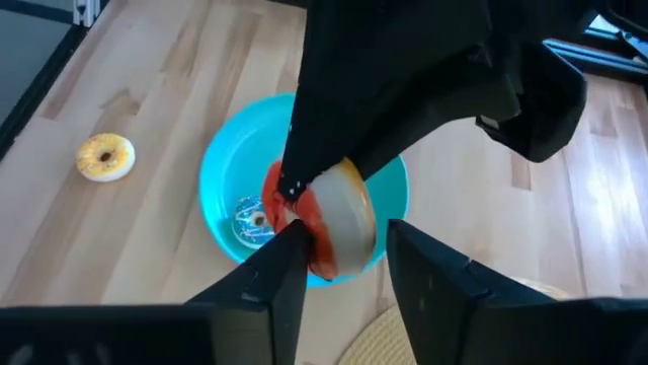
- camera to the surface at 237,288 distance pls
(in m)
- ~0.063m
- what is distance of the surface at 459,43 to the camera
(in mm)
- ~85mm
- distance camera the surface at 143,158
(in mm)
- ~327mm
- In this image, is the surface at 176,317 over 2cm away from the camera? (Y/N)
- Y
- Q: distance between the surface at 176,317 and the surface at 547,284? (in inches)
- ~15.1in
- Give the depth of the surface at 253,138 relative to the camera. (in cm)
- ~33.8cm
